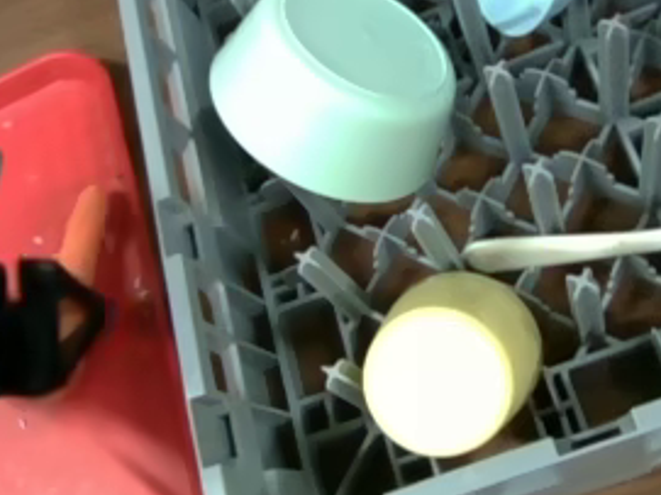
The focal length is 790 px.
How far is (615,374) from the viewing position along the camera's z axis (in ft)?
1.202

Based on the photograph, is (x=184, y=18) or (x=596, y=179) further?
(x=184, y=18)

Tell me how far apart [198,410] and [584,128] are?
24.3 cm

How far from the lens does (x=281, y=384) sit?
413mm

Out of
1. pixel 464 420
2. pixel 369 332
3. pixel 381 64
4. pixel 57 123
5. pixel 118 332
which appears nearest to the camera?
pixel 464 420

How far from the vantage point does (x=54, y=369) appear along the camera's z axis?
0.396 meters

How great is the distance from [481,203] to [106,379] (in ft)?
0.778

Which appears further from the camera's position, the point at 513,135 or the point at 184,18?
the point at 184,18

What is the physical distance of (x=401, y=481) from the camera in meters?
0.374

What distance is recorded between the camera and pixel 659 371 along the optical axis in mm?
358

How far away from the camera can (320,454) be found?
397mm

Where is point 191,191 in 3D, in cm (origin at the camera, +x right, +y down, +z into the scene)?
(-6.7, -2.7, 39.7)

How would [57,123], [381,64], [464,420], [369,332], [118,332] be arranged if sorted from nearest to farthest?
[464,420] < [381,64] < [369,332] < [118,332] < [57,123]

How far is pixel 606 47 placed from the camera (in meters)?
0.340

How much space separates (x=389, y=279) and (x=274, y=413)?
90 mm

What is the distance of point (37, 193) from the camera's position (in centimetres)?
53.0

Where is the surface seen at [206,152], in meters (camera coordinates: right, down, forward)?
(-0.065, -0.051, 0.431)

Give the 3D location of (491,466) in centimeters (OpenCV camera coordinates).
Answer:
(5.9, 8.1, 28.5)

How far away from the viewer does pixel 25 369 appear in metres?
0.392

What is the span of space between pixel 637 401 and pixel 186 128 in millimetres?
263

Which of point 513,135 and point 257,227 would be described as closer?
point 513,135

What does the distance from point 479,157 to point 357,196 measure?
0.323ft

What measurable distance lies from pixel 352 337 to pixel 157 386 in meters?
0.121
